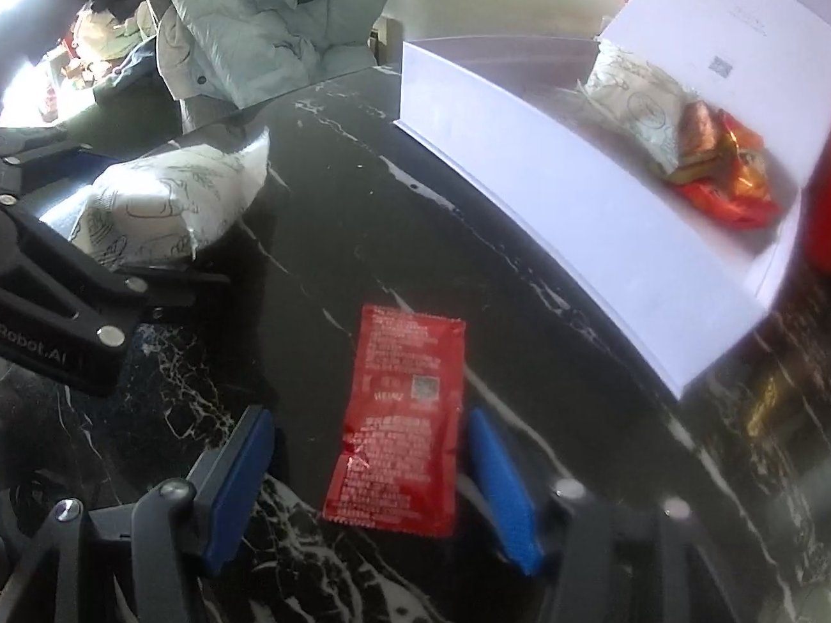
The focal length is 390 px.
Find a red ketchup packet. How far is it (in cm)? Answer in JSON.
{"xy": [393, 480], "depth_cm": 11.2}
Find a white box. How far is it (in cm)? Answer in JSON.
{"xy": [684, 284], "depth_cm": 10.7}
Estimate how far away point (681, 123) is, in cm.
17.2
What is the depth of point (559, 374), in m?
0.135
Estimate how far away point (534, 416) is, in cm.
12.7
